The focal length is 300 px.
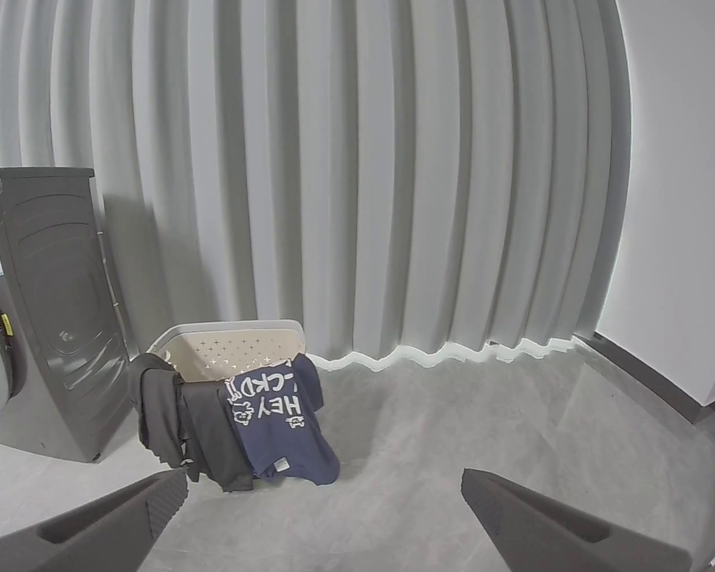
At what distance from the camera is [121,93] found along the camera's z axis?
2.552 ft

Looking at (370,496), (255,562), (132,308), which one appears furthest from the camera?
(132,308)

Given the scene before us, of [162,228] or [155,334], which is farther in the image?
[155,334]

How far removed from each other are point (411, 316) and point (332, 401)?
499 mm

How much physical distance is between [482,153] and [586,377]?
1064 millimetres

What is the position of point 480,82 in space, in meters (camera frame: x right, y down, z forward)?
(0.477, -0.772, 0.996)

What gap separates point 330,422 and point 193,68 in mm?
1299

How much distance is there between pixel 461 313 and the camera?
128.4cm

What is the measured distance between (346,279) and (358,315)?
164mm

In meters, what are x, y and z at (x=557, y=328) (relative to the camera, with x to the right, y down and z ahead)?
(1.039, 0.191, 1.392)

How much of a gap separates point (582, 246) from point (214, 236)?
63.15 inches

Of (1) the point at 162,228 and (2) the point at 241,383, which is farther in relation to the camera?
(1) the point at 162,228

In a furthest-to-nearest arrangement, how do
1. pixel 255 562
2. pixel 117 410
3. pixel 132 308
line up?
1. pixel 132 308
2. pixel 117 410
3. pixel 255 562

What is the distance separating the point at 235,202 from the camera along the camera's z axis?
3.172ft

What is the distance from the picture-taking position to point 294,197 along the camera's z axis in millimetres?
1021

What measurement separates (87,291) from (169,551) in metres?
0.75

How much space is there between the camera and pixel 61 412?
1.618 ft

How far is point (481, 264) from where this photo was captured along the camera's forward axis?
3.944ft

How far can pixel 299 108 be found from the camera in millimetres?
950

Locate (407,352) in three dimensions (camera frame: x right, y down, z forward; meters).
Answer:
(0.224, 0.291, 1.295)

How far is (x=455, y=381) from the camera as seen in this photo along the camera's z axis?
112.4 centimetres

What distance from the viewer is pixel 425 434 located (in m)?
0.84

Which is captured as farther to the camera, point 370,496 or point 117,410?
point 117,410
